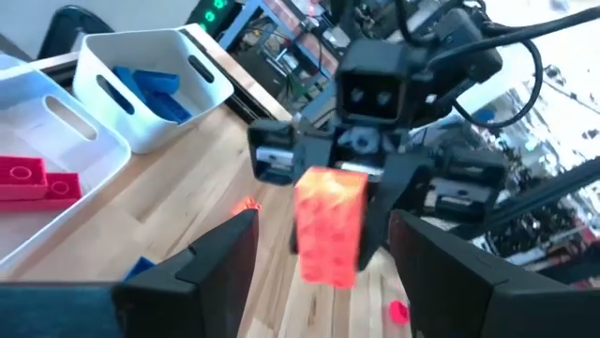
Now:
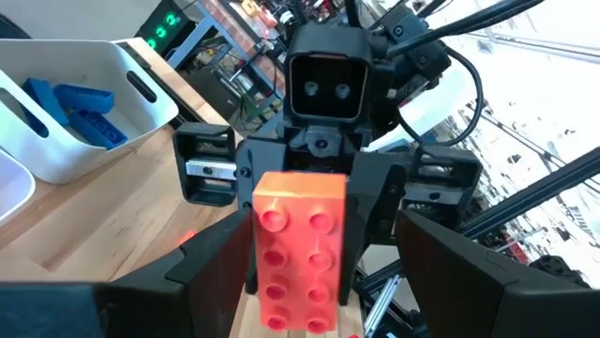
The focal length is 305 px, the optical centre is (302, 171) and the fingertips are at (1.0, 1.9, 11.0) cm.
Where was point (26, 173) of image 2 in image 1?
[124, 143]
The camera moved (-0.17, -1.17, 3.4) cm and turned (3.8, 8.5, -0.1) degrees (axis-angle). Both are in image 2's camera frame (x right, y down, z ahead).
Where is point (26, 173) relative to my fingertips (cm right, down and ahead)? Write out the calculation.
Match in image 1: (124, 143)
Lens distortion: small
With the camera's turn undone = (124, 143) rotated by (-3.8, -8.5, 0.1) degrees = (58, 161)
Shift in x = 58 − 26 = 32 px
Pixels from centre = 58 − 302 = -244 px
Depth = (focal length × move right − pixels from centre × move ahead) / shift = (305 × (-0.17) − (-244) × 3.4) / 32 = (-51.85 − (-829.6)) / 32 = 777.75 / 32 = 24.3 cm
Right of the camera ≈ -22.3 cm
Down from the camera ≈ 0.1 cm
From the fingertips = (right, down, depth) − fingertips = (-22.3, 0.1, 24.3) − (1.0, 1.9, 11.0) = (-23.3, -1.8, 13.3) cm
Would closing now pinch that exact spot? no
